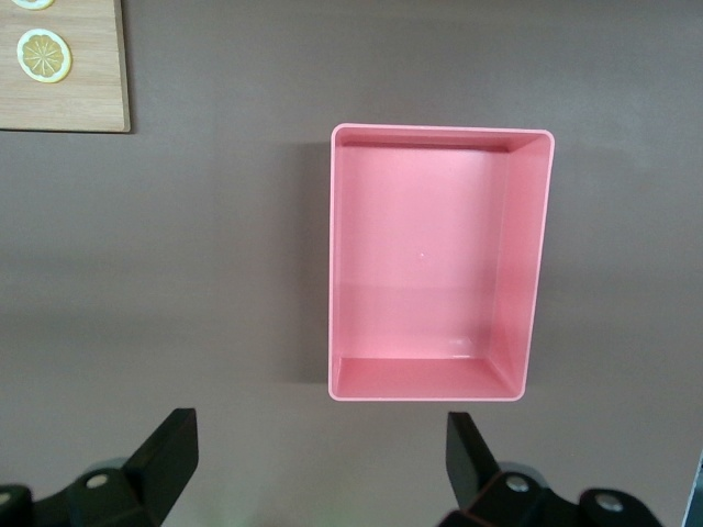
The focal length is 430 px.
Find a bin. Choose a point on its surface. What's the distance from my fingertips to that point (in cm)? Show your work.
Where the fingertips would meet: at (326, 419), depth ≈ 16.4 cm
Bin: at (433, 265), depth ≈ 58.3 cm
Forward = object depth - fingertip depth = 58.3 - 16.4 = 41.9 cm
Right of the fingertips ≈ 11.9 cm
Down from the fingertips ≈ -6.0 cm
Distance = √(forward² + right² + down²) = √(41.9² + 11.9² + (-6.0)²) = 44.0 cm
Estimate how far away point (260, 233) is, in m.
0.566
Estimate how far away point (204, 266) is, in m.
0.573
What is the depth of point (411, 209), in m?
0.566
